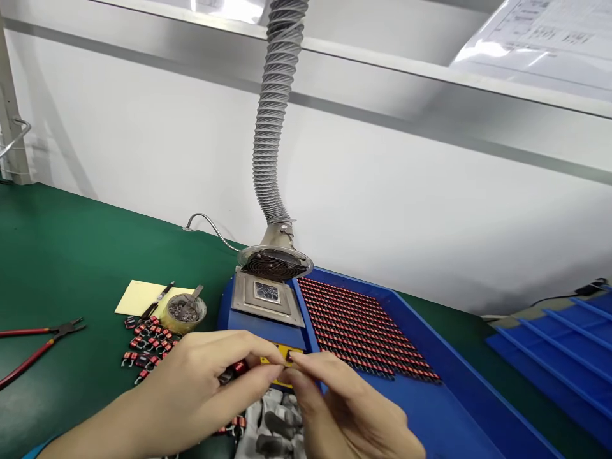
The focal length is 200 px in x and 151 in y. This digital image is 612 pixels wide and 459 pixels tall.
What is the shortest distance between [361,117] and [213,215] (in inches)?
23.35

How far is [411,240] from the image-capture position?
0.915 meters

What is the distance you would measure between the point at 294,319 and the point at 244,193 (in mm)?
587

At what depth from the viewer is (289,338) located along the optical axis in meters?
0.373

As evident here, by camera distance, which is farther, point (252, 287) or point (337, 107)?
point (337, 107)

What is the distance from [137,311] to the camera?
304 mm

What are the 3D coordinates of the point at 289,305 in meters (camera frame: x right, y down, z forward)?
(-0.033, 0.209, 0.440)

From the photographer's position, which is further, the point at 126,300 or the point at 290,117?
the point at 290,117

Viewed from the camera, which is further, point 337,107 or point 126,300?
point 337,107

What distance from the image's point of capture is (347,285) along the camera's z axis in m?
0.814

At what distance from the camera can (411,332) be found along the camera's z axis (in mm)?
716

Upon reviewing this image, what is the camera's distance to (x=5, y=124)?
1.029 feet

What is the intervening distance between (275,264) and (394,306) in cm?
49.7

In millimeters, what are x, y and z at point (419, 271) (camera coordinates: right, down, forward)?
(383, 210, 1007)

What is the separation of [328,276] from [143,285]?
23.58 inches

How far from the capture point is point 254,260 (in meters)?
0.468

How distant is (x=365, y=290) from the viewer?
83.4 centimetres

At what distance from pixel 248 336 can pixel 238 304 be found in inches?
10.41

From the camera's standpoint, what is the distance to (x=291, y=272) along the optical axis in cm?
50.8

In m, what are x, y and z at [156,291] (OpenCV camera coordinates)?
(-0.323, 0.194, 0.371)

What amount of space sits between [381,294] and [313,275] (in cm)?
22.9
